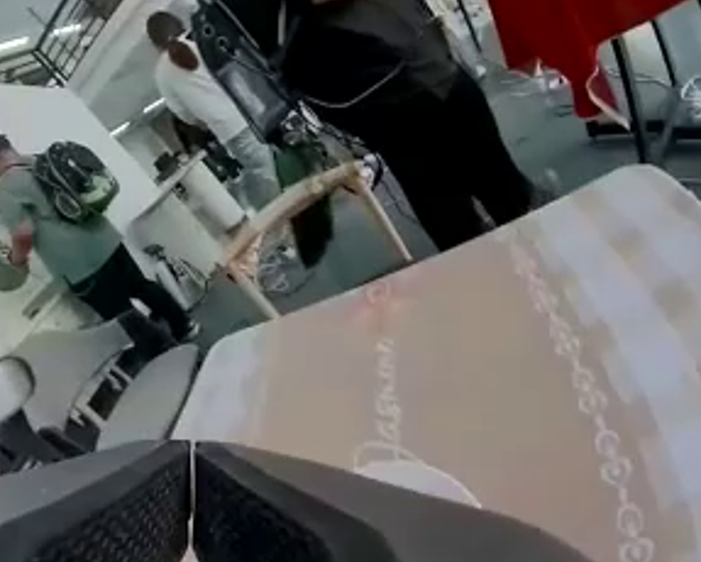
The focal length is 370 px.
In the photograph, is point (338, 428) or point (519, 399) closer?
point (519, 399)

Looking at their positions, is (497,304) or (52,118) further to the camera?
(52,118)

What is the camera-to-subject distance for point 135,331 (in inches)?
44.50

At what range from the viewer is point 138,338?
1.14m

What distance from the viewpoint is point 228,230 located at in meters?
3.19

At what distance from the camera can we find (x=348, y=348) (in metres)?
0.43

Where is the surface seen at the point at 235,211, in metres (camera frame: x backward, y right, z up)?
(-3.211, -0.999, 0.633)

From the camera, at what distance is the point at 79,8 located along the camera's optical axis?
135.62 inches

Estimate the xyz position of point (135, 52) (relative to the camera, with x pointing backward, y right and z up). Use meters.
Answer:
(-3.985, -2.693, 3.230)

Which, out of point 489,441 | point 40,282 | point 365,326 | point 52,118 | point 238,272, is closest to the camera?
point 489,441

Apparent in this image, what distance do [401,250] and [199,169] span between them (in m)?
2.64

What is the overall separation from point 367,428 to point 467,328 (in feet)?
0.42

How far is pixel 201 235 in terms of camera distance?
266.4cm

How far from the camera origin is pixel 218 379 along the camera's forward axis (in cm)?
50.1

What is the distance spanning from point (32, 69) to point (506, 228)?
6.53 metres

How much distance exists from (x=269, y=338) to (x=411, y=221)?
1.45 metres

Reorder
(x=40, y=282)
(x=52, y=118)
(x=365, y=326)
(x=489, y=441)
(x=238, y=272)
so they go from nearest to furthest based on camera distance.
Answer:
(x=489, y=441), (x=365, y=326), (x=238, y=272), (x=40, y=282), (x=52, y=118)

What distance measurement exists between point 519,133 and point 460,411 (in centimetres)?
201.0

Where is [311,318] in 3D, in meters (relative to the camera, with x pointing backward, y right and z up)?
(-0.499, -0.050, -0.050)

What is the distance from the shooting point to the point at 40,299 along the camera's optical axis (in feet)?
5.87

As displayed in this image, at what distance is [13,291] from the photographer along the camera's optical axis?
5.368ft

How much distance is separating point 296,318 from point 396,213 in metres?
1.55

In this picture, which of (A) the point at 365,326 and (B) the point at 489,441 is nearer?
(B) the point at 489,441
